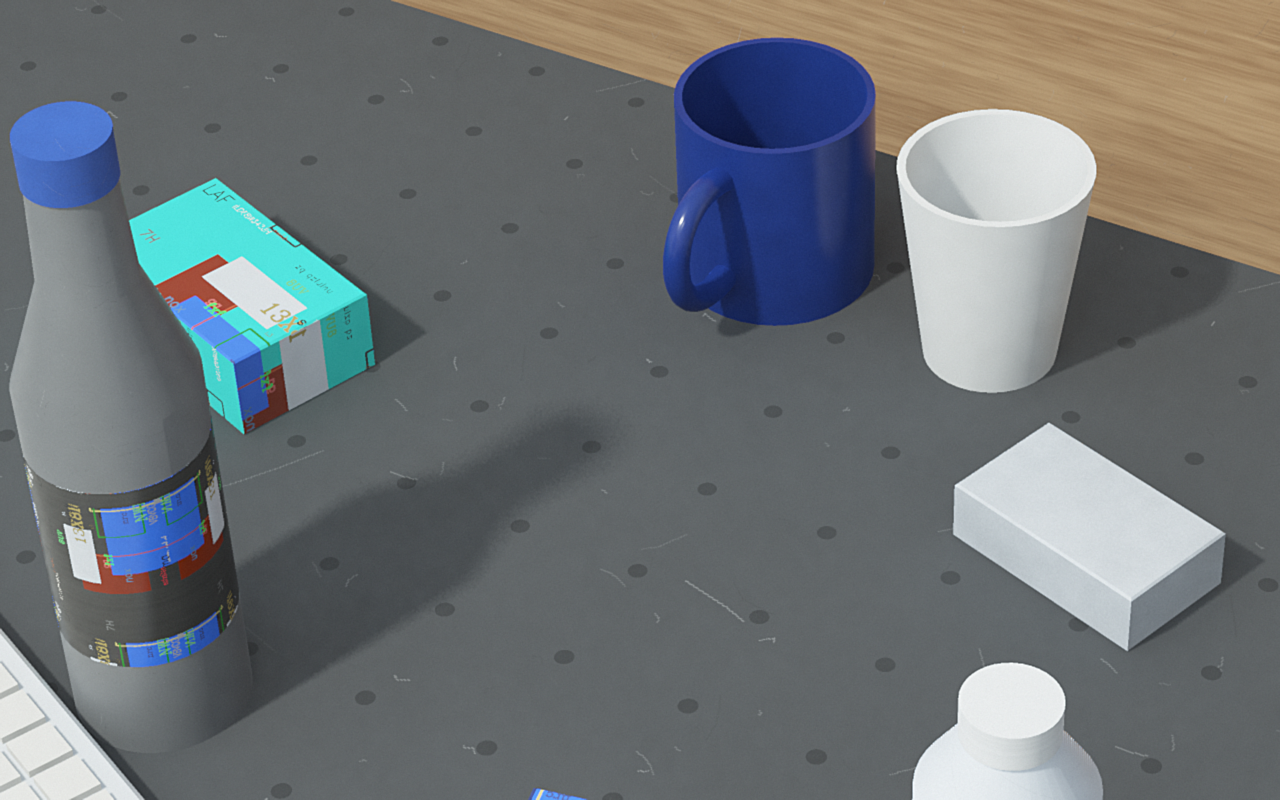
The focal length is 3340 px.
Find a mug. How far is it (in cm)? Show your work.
Position in the image: (773, 203)
Edges: (765, 324), (779, 38)
Span in the image = √((779 - 765)² + (324 - 38)²) = 286 px
Actual span ≈ 10.9 cm
Depth = focal length · actual span / span in the image = 3340 · 10.9 / 286 = 127.3 cm
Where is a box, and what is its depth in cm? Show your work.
Position in the image: (1088, 535)
Edges: (985, 465), (1192, 602)
Span in the image = √((1192 - 985)² + (602 - 465)²) = 248 px
Actual span ≈ 8.6 cm
Depth = focal length · actual span / span in the image = 3340 · 8.6 / 248 = 115.8 cm
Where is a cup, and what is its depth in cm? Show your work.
Position in the image: (991, 267)
Edges: (949, 382), (1009, 110)
Span in the image = √((1009 - 949)² + (382 - 110)²) = 279 px
Actual span ≈ 10.2 cm
Depth = focal length · actual span / span in the image = 3340 · 10.2 / 279 = 122.1 cm
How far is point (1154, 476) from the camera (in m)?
1.192
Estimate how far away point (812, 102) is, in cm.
128.2
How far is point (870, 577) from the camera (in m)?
1.157
